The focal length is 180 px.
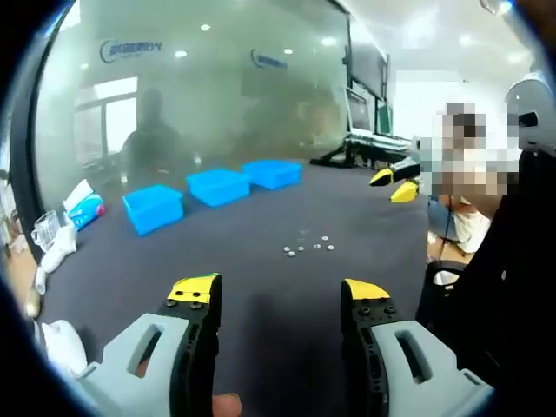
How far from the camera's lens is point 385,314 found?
2.47 inches

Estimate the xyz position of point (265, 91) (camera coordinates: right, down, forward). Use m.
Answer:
(-0.086, -0.502, 0.736)

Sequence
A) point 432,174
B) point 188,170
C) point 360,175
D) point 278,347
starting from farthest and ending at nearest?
point 360,175
point 188,170
point 432,174
point 278,347

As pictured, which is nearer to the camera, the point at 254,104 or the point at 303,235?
the point at 303,235

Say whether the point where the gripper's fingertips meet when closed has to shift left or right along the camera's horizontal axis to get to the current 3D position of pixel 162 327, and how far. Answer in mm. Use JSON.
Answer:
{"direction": "left", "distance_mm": 43}

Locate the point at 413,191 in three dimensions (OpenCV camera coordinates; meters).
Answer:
(0.228, -0.017, 0.267)

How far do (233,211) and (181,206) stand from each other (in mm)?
113

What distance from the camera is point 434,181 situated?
0.851 feet

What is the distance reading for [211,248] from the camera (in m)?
0.257

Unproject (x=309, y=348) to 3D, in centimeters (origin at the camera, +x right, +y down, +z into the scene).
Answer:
(2.2, 12.6, 12.0)

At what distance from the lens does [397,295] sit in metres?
0.162

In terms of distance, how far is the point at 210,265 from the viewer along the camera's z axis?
22.4cm

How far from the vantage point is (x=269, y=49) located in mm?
664

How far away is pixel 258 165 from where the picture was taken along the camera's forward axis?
0.611 m

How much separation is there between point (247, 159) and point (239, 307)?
692mm

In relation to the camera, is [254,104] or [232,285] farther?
[254,104]

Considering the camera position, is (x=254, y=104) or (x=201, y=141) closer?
(x=201, y=141)

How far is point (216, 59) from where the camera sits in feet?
1.707

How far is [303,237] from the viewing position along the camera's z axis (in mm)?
289

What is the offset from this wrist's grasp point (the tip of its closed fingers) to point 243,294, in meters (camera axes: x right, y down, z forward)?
(-0.042, 0.051, 0.057)

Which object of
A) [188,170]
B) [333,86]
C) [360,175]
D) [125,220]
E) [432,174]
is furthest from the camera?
[333,86]

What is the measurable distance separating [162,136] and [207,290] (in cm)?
60.7

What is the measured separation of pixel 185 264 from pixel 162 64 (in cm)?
63.2

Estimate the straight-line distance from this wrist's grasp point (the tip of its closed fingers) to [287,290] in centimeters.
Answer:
8.0

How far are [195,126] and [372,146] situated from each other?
724 mm

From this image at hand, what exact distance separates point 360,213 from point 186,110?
62.6cm

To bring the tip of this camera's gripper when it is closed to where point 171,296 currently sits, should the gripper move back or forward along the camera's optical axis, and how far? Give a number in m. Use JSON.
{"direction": "back", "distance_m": 0.057}
